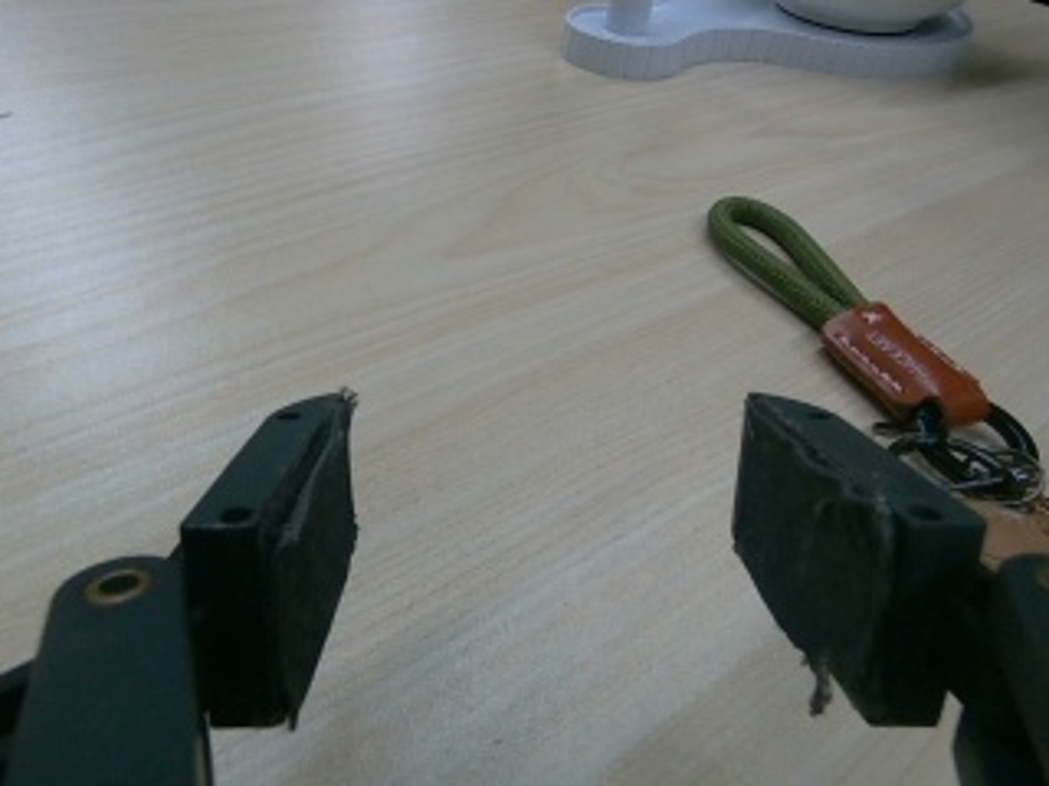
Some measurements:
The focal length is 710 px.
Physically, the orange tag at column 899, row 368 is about 1.6 inches in length.
